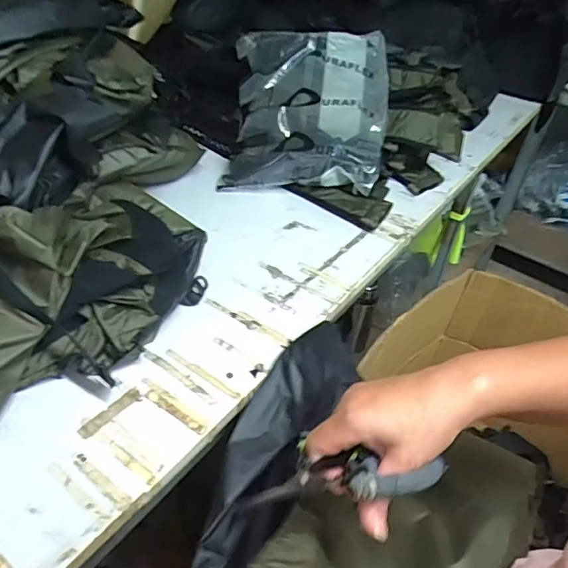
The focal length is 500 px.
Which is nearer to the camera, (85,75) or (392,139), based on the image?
(85,75)

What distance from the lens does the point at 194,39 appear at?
47.97 inches

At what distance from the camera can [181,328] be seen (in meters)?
0.566

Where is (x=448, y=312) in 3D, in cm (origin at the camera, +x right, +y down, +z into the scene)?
(38.4, 6.6, 116.6)

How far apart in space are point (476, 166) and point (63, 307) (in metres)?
0.797

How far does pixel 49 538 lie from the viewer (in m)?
0.391

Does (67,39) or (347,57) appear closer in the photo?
(67,39)

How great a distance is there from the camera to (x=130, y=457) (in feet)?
1.470

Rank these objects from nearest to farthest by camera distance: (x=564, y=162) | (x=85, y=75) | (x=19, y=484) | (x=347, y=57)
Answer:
1. (x=19, y=484)
2. (x=85, y=75)
3. (x=347, y=57)
4. (x=564, y=162)

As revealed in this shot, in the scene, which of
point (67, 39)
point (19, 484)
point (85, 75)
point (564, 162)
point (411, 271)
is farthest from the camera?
point (564, 162)

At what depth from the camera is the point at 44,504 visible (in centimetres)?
41.0

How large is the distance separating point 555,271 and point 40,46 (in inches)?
69.94

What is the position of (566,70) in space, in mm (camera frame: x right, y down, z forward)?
(787, -595, 1392)

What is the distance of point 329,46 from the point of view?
889 mm

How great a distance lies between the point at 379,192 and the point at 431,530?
22.38 inches

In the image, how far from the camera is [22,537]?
389 mm

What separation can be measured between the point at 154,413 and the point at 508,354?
1.058 feet

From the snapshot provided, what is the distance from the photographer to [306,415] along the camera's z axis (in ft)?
1.826

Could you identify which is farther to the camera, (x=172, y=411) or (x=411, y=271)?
(x=411, y=271)

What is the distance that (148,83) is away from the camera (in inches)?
24.28

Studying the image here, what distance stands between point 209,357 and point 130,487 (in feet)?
0.520

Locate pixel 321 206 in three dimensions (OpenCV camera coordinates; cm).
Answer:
(5.8, -12.1, 77.8)

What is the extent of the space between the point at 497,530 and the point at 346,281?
345 millimetres
